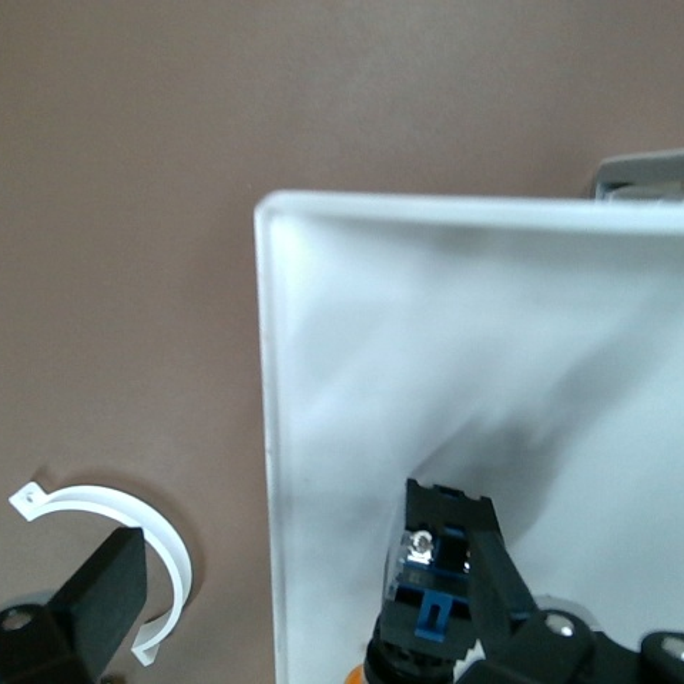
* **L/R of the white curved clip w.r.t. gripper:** left
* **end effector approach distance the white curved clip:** 291 mm
